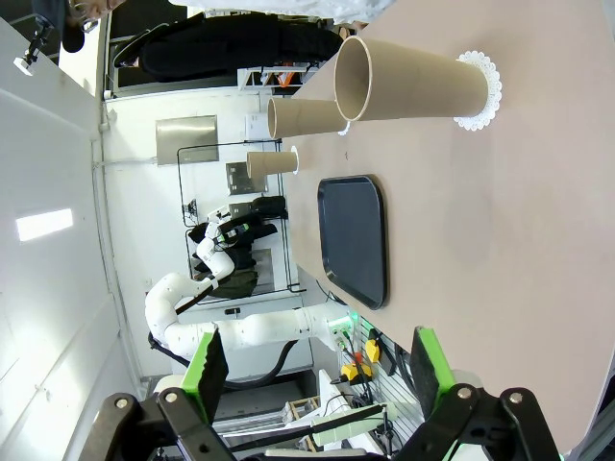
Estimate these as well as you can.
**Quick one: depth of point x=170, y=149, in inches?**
165.0

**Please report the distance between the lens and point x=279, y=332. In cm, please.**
113.3

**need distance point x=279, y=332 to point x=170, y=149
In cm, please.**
382.5

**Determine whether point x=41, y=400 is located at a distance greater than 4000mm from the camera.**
No

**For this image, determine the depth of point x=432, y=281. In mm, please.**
496

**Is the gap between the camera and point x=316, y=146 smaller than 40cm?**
No

